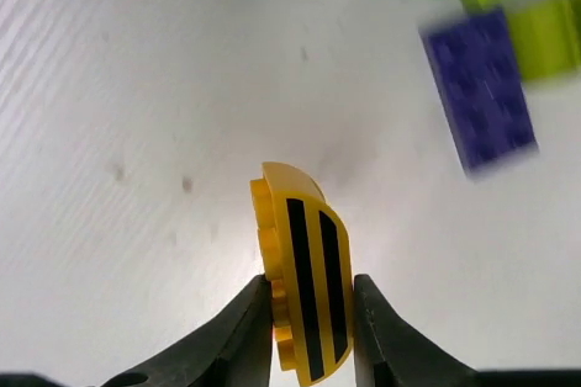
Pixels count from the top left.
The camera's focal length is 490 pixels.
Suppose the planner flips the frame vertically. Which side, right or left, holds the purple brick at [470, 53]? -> right
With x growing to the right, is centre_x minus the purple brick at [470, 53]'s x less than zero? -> yes
